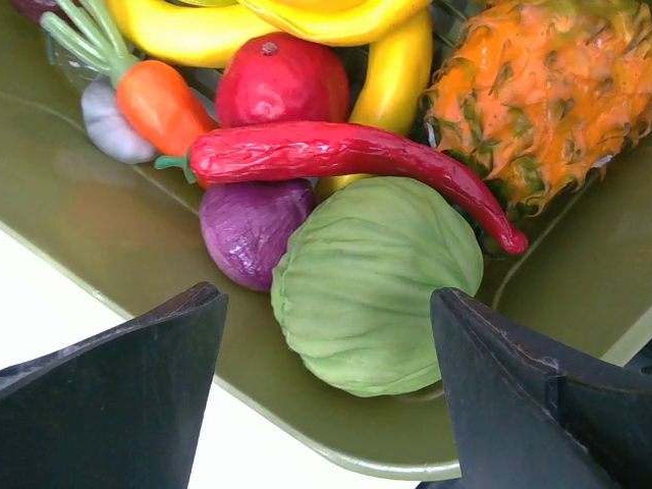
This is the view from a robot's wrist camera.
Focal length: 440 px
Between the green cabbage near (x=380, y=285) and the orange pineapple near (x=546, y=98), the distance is 10.0 cm.
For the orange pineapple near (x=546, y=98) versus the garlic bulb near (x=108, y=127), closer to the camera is the orange pineapple.
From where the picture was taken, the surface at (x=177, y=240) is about 23.7 cm away.
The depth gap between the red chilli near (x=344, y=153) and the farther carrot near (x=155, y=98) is 5.0 cm.
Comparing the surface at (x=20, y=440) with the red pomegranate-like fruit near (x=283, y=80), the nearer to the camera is the surface at (x=20, y=440).
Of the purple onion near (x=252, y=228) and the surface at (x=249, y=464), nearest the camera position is the purple onion near (x=252, y=228).
